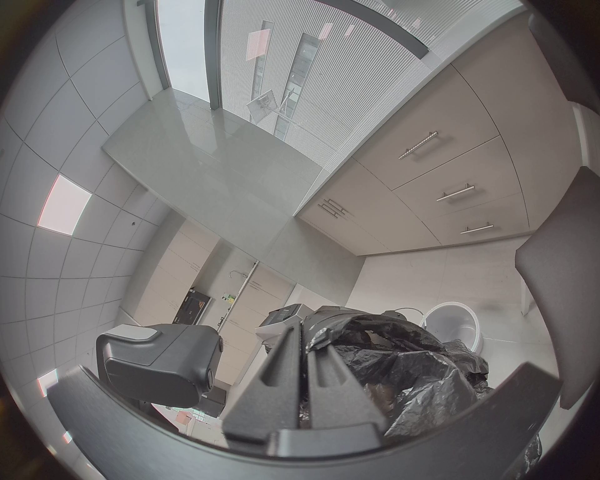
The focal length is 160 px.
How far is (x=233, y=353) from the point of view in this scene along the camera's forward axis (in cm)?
228.3

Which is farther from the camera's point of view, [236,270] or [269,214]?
[236,270]

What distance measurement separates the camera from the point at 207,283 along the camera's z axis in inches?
104.67

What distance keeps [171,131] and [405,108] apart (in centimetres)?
175.2

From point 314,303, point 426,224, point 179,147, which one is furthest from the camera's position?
point 314,303

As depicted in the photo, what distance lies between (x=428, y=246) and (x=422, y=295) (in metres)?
0.28

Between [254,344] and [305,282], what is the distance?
2025mm

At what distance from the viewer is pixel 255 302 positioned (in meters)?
2.52

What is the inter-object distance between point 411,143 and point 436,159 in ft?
0.32

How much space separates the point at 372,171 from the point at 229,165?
1110mm

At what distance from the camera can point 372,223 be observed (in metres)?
0.88

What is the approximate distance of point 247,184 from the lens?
1.21m

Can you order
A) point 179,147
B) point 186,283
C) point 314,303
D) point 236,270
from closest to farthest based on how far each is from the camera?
point 179,147 → point 314,303 → point 186,283 → point 236,270

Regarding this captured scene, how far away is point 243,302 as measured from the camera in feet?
8.10

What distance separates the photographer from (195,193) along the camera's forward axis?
107.5 centimetres

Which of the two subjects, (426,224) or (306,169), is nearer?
(426,224)

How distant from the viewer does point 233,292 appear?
2747 mm

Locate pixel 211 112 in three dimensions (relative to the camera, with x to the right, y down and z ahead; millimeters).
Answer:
(-859, -1231, 1186)

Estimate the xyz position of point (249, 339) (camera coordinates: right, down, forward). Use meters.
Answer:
(-0.848, 1.678, 2.397)

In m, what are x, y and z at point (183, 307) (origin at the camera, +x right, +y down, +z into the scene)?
(-2.037, 1.180, 2.323)

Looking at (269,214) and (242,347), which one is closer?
(269,214)

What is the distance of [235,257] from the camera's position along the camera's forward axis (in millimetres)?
2867

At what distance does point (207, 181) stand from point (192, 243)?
1.78 m
